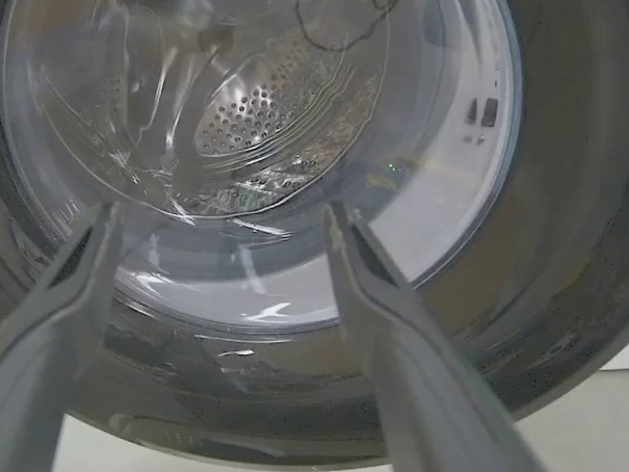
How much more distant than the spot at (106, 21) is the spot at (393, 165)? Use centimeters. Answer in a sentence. The spot at (393, 165) sits 10.7 centimetres further back.
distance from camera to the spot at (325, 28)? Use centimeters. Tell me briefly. Around 36.7 centimetres.
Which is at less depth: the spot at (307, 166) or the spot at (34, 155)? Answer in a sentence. I'd say the spot at (34, 155).
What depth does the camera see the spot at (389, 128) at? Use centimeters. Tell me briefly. Roughly 41.6 centimetres.
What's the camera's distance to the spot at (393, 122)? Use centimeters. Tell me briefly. 41.3 centimetres.
